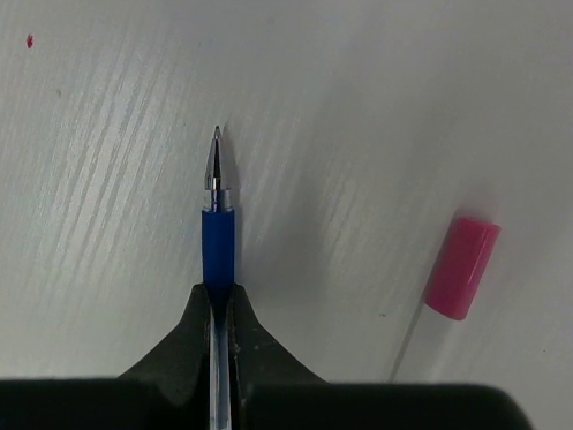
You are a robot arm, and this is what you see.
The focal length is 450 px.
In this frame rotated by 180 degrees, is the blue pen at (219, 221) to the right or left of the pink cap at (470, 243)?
right

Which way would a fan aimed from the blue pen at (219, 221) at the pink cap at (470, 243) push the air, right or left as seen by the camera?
right

